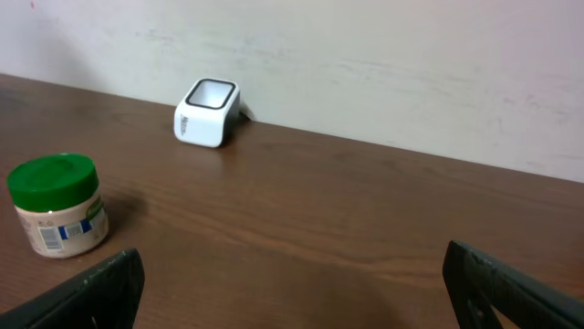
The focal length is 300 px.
Question: distance camera the spot at (521,199)
Answer in cm. Roughly is fine. Just the number.
Answer: 48

Question: Tell me which of the spot at (308,68) and the spot at (162,208) is more distant from the lens.
Answer: spot at (308,68)

Question: Which is the more faraway one, the spot at (294,287) or the spot at (130,122)?
Answer: spot at (130,122)

Question: Depth estimate for the spot at (61,289), please. Answer in cm. Roughly is fine. Just the number.
Answer: 7

